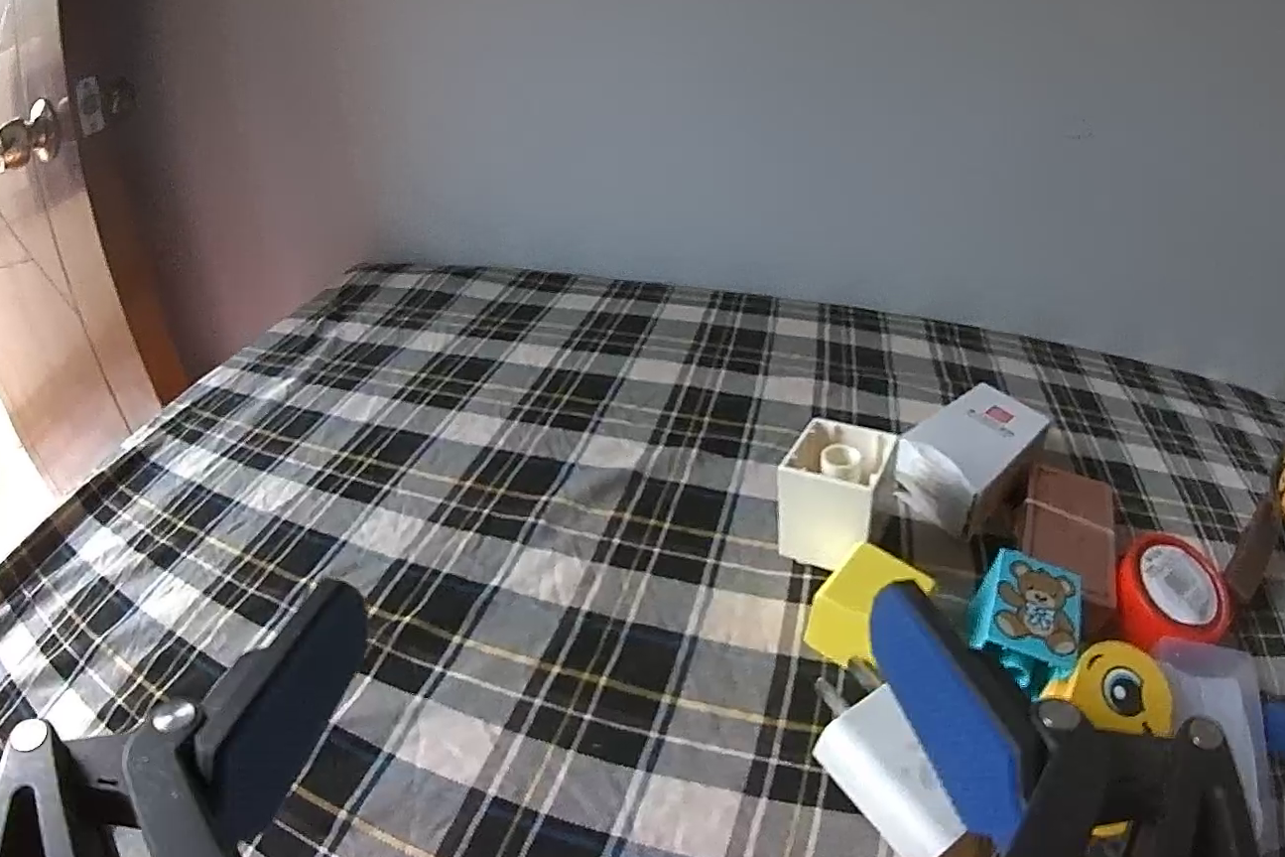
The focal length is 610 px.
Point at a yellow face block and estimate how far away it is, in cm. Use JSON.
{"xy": [840, 610], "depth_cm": 15.4}
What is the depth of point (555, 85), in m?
0.360
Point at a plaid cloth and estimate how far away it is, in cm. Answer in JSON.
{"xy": [565, 802], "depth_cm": 13.6}
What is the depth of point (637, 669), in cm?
17.1
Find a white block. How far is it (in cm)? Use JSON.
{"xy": [824, 515], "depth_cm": 18.2}
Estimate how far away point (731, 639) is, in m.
0.178
